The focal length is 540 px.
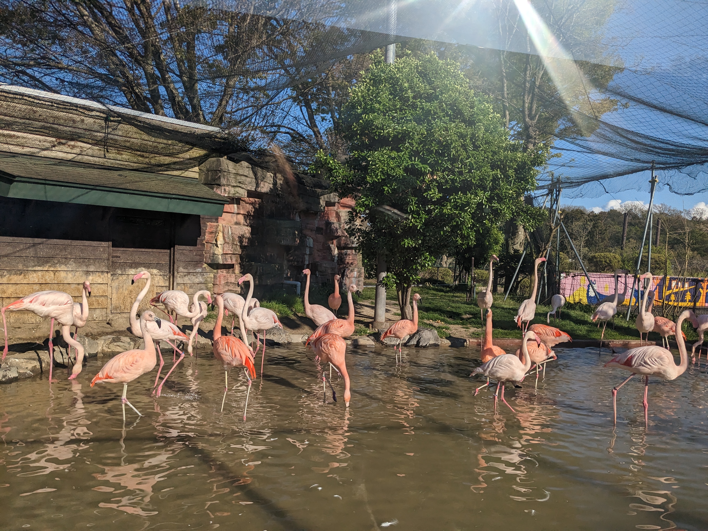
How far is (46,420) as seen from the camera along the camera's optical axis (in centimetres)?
561

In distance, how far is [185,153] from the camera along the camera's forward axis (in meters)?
12.0

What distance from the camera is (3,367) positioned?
23.5 ft

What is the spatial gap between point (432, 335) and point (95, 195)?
7.00 metres

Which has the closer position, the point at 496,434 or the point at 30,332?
the point at 496,434

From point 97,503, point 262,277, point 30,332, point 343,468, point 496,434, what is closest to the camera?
point 97,503

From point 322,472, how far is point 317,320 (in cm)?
527

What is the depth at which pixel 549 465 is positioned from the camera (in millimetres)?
4789

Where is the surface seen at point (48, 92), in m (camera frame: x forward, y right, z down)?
(8.57, -4.81, -2.73)

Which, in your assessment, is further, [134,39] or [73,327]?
[73,327]

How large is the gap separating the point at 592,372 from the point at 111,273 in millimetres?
9316

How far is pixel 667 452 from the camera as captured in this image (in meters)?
5.25

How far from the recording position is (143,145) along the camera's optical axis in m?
11.2

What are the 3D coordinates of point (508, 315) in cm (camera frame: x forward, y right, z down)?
(1549, 442, 143)

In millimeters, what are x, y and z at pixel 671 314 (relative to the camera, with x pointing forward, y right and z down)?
(15266, 8910, 1379)

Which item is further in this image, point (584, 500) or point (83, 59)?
point (83, 59)

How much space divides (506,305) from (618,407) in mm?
11169

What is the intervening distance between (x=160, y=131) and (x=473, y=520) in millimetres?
8621

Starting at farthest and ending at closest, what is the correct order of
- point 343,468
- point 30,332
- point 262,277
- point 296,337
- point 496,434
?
1. point 262,277
2. point 296,337
3. point 30,332
4. point 496,434
5. point 343,468

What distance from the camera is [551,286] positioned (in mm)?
19141

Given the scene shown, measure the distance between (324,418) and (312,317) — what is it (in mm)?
3821

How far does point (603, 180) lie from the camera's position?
13.1m

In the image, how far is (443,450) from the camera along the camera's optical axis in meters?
5.13
